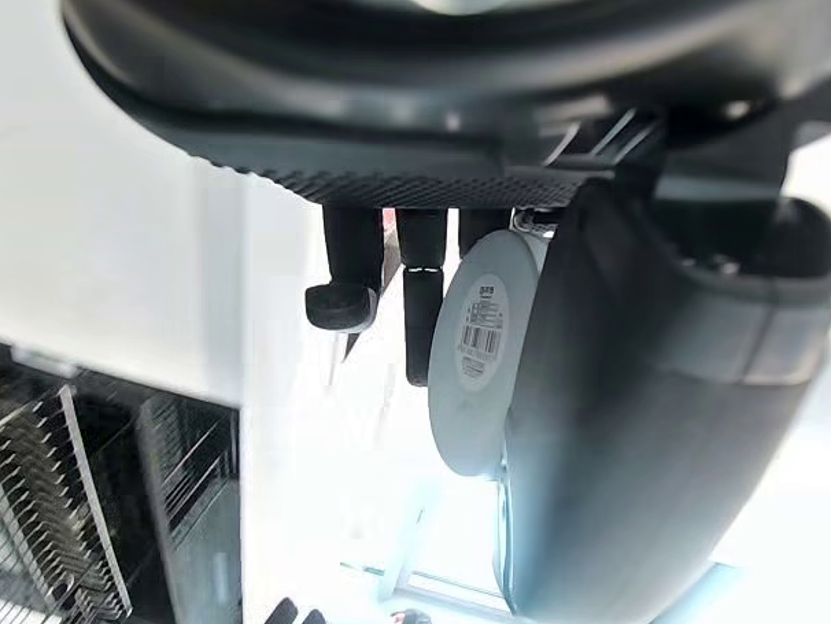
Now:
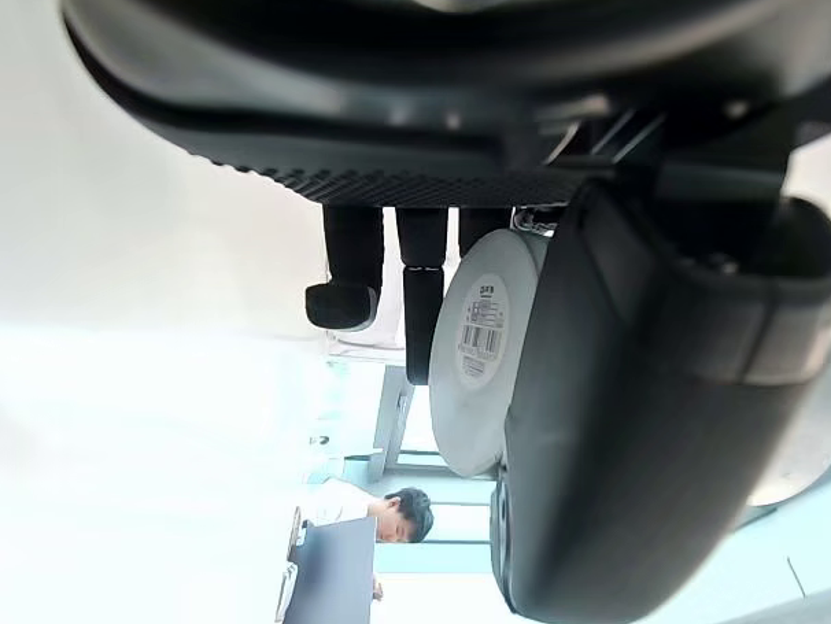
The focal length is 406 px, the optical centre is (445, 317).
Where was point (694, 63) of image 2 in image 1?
on the gripper
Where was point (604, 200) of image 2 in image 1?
on the gripper
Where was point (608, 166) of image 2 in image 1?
on the gripper
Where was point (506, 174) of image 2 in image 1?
on the gripper
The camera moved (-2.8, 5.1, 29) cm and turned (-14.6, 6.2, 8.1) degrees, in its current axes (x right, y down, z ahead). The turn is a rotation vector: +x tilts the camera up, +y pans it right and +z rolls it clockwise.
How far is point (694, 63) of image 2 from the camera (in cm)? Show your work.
Same point in image 1: it moves with the camera, so can't triangulate
Depth ~ 4.0 cm
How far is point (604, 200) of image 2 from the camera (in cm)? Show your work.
Same point in image 1: it moves with the camera, so can't triangulate
Depth ~ 5.0 cm
